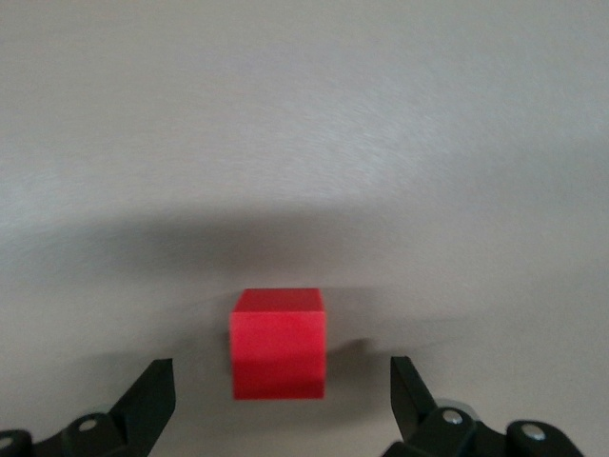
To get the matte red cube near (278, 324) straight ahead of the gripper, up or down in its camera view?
Move the hand up.

